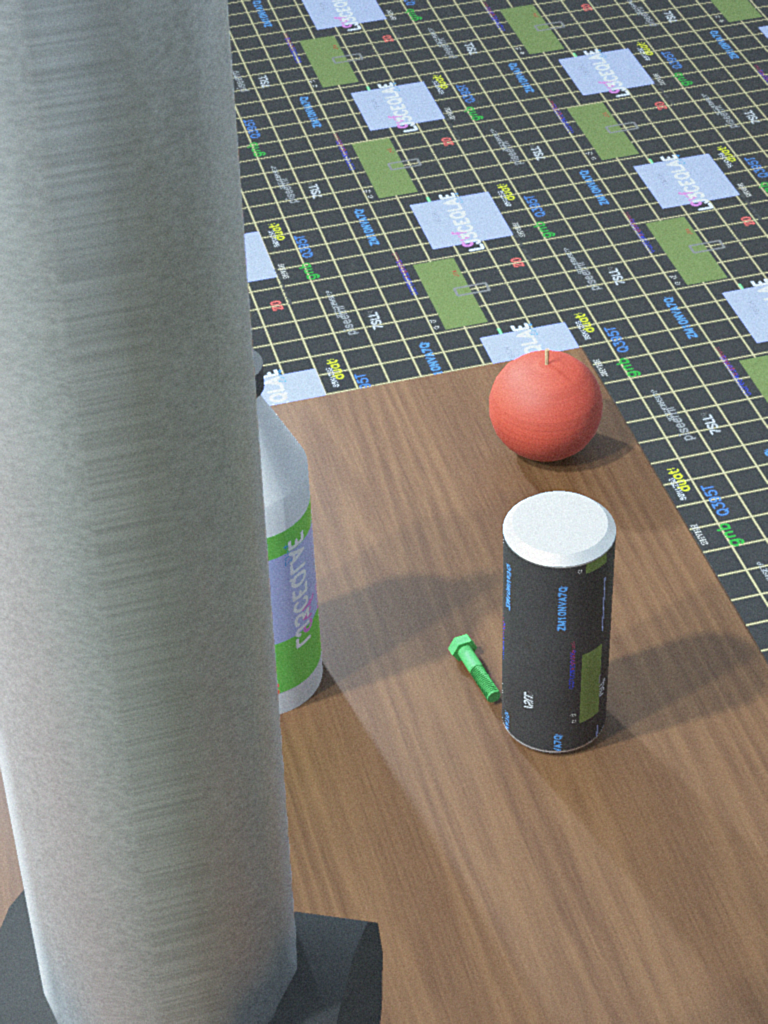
Seen from the camera, the can at (556, 620) lies at a depth of 97 centimeters.
In camera coordinates, the bolt at (474, 666) has a depth of 107 centimeters.
The camera is separated from the spot at (225, 468) by 50 centimeters.
The straight-line distance between the spot at (517, 594) and the can at (556, 620) is 2 centimeters.
Looking through the camera, the spot at (517, 594) is about 98 centimeters away.
The straight-line distance between the spot at (551, 591) and the bolt at (474, 666) is 12 centimeters.
